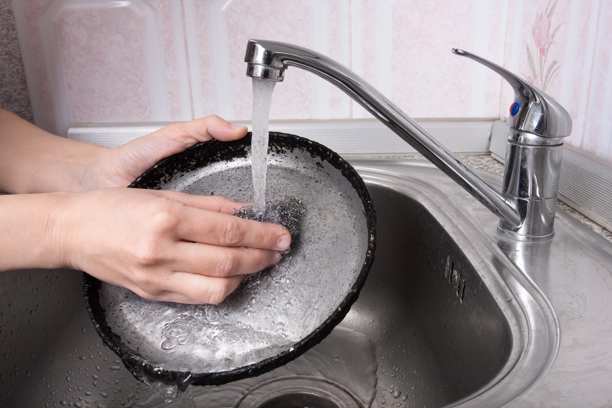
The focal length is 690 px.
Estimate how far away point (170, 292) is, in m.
0.482
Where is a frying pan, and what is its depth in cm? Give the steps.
Position in the image: (272, 294)
Endpoints: (134, 374), (355, 171)
Size in pixels = √((355 − 134)² + (374 − 171)²) = 300 px
Actual size ≈ 22.3 cm
Distance = focal length × actual size / size in pixels = 690 × 22.3 / 300 = 51.3 cm
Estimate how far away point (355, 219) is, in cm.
53.3
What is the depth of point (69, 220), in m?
0.477
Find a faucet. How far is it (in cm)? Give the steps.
Position in the image: (523, 137)
Endpoints: (249, 40), (557, 181)
Size in pixels = √((557 − 249)² + (181 − 40)²) = 339 px
Actual size ≈ 25.1 cm
Distance = focal length × actual size / size in pixels = 690 × 25.1 / 339 = 51.1 cm
